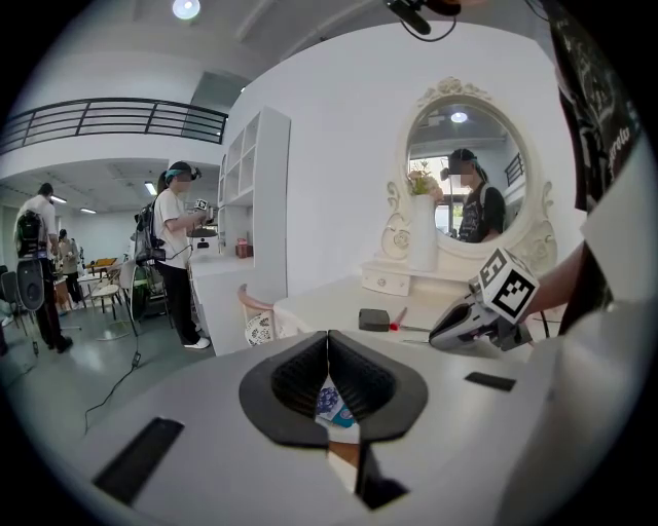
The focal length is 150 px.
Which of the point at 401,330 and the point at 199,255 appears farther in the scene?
the point at 199,255

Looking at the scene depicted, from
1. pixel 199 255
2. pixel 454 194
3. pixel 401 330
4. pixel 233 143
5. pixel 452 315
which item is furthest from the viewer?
pixel 199 255

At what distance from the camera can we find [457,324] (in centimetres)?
20.6

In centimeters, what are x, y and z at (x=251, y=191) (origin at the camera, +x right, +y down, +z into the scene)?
(-50.7, -45.5, 93.2)

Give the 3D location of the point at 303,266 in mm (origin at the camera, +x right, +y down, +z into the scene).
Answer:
(-153, 48, 1003)

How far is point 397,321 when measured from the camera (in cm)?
31.6

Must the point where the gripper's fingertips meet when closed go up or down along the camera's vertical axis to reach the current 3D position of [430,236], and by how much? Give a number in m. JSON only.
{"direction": "up", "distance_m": 0.124}

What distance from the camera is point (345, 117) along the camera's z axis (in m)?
0.670

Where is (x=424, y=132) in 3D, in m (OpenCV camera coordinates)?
(0.392, -0.517, 0.460)

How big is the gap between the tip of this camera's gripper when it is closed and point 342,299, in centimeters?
36.3

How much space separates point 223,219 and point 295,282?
101.5cm

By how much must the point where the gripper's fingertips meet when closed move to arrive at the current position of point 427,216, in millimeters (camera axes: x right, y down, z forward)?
(303, -188, 315)

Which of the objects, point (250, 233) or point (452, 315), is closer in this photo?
point (452, 315)

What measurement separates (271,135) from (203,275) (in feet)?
3.349

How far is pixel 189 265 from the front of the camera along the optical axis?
101.2 cm

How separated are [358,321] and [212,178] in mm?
3682

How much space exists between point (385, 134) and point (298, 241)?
0.780m

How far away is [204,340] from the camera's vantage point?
1.064 m

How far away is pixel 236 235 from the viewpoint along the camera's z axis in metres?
1.418

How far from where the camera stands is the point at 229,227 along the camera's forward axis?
4.439ft

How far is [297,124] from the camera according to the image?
3.054ft

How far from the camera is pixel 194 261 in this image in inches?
42.63

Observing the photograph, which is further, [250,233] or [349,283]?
[250,233]

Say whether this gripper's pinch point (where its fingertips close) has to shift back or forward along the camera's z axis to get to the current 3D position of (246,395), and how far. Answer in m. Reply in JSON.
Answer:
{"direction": "back", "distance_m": 0.065}

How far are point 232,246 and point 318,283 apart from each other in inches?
40.74

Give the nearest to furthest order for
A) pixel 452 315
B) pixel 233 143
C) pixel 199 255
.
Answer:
pixel 452 315
pixel 233 143
pixel 199 255

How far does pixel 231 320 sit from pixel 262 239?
0.540m
